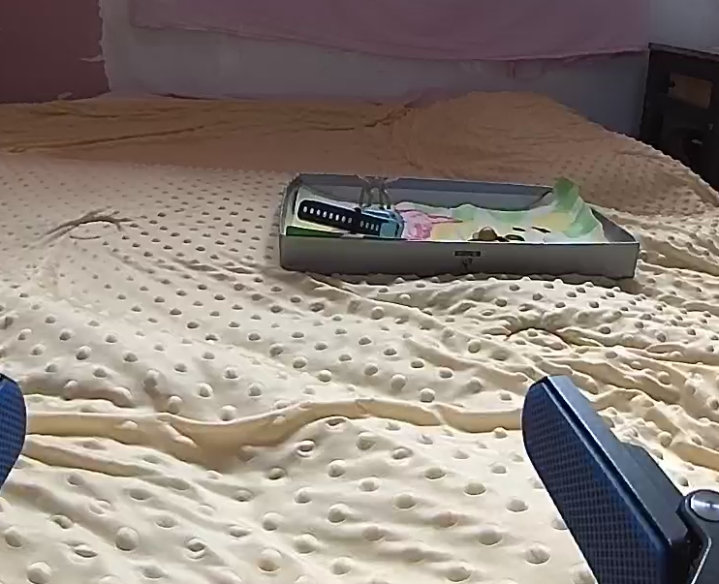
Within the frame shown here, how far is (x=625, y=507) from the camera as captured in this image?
79 mm

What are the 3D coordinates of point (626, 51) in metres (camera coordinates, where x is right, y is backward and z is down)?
(0.723, -1.368, -0.596)

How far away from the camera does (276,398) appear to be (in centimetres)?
32.8

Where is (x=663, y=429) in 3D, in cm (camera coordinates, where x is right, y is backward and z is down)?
(19.7, -34.4, 9.3)

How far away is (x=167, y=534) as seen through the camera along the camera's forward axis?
234mm

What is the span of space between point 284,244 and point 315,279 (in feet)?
0.14

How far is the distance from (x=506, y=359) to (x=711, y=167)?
3.703 ft

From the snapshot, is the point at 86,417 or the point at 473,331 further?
the point at 473,331

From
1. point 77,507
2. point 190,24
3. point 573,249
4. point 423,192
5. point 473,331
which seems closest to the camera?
point 77,507

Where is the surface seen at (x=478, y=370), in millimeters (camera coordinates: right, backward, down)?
(76, -376, 51)

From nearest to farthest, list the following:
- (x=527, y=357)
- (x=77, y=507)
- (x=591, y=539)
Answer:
1. (x=591, y=539)
2. (x=77, y=507)
3. (x=527, y=357)

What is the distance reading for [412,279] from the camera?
519 millimetres

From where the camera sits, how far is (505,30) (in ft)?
4.46

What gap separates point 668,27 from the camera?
1.39 meters

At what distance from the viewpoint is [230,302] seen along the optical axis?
46.5cm

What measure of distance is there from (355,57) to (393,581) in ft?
4.45

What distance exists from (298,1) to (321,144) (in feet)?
1.34

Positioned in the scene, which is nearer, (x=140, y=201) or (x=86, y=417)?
(x=86, y=417)

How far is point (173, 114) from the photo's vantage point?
1.29m

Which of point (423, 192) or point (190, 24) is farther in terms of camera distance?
point (190, 24)

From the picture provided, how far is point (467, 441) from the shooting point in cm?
31.1

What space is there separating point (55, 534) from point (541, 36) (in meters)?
1.49

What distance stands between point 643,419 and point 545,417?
294 millimetres
